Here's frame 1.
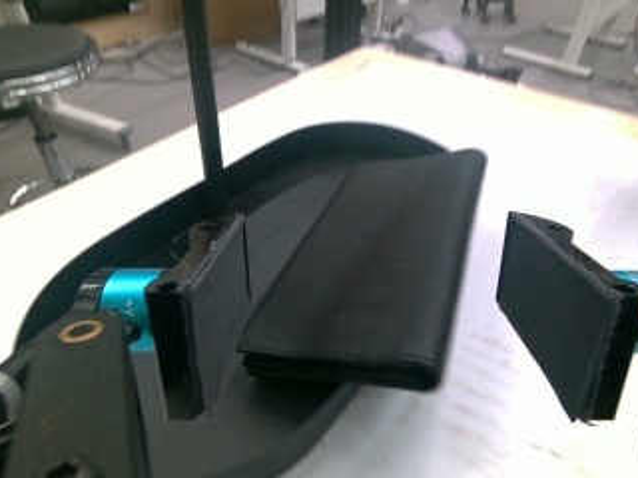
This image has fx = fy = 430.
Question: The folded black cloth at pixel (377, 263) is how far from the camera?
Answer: The camera is 20.8 cm from the folded black cloth at pixel (377, 263).

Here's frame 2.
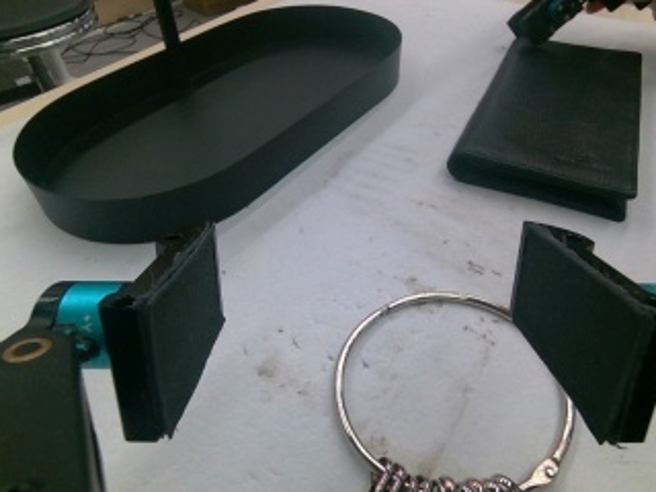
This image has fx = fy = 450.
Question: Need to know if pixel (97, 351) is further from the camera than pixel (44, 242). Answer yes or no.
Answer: no

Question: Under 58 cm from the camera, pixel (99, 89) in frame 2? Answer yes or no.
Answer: yes

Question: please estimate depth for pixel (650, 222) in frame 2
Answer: That's 22.8 cm.

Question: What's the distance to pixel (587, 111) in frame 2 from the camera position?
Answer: 27.7 cm from the camera.

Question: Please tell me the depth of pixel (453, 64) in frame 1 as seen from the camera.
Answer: 178.6 cm.

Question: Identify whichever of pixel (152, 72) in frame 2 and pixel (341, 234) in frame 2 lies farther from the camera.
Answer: I think pixel (152, 72) in frame 2.

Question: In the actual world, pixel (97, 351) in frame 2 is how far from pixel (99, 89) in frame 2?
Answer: Around 28.3 cm, point to point.

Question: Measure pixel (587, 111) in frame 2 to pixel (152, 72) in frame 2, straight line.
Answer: Estimated: 30.1 cm.

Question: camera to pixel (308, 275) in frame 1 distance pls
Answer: Somewhere near 21.9 cm.

